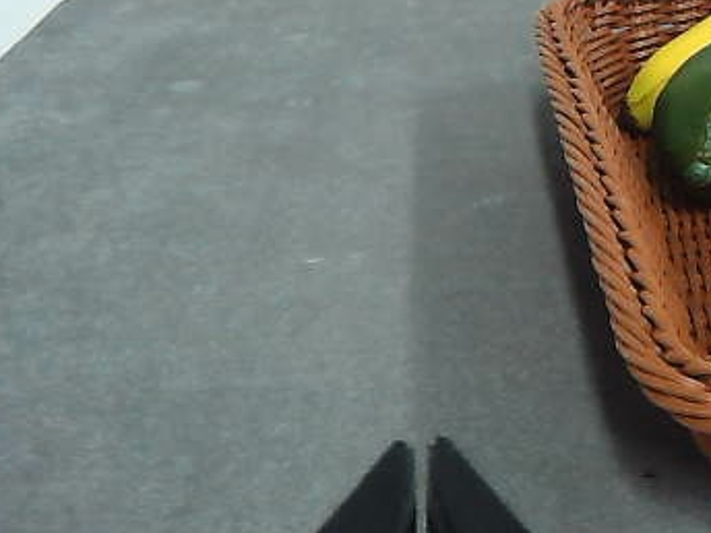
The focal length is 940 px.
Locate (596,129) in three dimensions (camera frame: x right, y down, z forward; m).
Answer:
(0.082, -0.047, 0.314)

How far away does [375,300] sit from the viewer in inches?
13.76

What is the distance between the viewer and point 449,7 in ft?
2.020

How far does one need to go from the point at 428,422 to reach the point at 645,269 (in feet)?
0.287

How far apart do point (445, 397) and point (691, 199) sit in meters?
0.134

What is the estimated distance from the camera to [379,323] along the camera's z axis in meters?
0.339

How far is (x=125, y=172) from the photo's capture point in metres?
0.454

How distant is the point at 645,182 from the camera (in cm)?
36.5

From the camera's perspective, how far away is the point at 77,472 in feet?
0.966

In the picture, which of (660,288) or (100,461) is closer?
(660,288)

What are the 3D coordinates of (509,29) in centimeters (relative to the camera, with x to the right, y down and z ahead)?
(9.5, -14.6, 57.0)

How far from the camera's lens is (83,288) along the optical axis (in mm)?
376

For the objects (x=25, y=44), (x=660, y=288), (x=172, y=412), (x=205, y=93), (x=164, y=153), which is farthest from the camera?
(x=25, y=44)

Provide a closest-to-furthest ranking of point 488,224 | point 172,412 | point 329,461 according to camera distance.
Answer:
point 329,461 → point 172,412 → point 488,224

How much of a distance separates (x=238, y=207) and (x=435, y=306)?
0.382 feet

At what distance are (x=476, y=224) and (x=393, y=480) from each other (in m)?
0.282

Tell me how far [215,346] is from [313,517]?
0.089m

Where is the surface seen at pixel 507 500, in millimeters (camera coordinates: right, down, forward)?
(43, 66, 265)

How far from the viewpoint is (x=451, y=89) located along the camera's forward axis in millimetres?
498

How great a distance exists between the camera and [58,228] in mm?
417

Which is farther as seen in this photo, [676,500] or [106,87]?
[106,87]

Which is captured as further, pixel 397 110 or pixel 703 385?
pixel 397 110

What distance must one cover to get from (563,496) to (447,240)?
0.138 metres
